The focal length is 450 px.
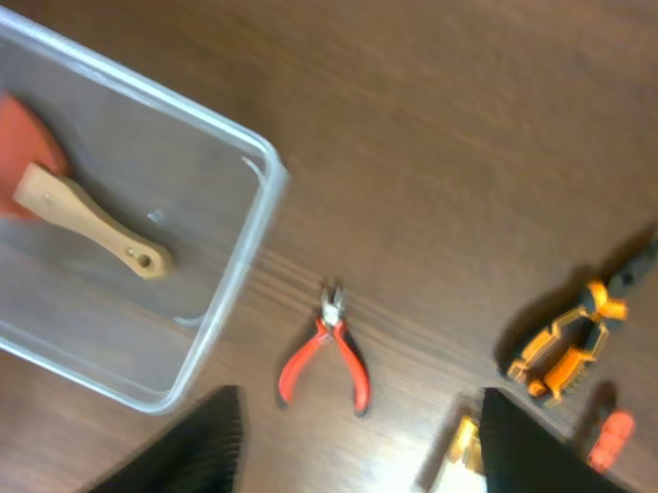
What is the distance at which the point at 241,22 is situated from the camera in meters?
0.348

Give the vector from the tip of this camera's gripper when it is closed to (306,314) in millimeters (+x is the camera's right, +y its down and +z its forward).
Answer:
(-23, 21, 273)

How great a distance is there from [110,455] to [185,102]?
1.019 feet

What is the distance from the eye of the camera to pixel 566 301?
13.64 inches

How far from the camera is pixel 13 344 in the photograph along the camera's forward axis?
39.5 cm

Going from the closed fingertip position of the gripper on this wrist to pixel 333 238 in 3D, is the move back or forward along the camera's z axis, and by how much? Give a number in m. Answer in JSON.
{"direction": "forward", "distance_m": 0.265}

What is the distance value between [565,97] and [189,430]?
1.179 feet

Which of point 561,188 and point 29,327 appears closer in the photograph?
point 561,188

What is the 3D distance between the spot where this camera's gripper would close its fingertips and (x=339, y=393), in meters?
0.292

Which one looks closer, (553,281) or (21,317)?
(553,281)

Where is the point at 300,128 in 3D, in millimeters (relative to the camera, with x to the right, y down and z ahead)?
(-22, -94, 353)

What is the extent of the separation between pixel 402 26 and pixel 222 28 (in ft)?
0.458

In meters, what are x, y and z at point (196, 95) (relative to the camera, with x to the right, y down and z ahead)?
(-0.104, -0.120, 0.358)

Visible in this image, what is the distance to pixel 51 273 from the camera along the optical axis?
38.5 centimetres

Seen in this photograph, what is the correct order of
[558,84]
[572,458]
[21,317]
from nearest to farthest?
[572,458] < [558,84] < [21,317]

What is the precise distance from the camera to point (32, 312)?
0.390 metres

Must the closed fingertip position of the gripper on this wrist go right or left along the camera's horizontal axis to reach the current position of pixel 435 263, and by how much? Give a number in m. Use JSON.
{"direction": "right", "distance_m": 0.080}

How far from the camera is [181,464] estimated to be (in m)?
0.065

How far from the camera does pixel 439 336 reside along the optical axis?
35.9cm

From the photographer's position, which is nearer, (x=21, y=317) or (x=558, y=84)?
(x=558, y=84)

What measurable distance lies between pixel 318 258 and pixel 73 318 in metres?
0.216

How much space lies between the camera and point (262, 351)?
375 millimetres

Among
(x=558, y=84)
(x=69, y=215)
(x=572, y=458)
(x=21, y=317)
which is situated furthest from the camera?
(x=21, y=317)

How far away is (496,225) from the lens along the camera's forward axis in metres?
0.346

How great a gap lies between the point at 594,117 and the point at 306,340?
0.946ft

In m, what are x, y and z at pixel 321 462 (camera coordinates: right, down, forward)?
(-0.006, 0.185, 0.381)

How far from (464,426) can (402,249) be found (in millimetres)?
154
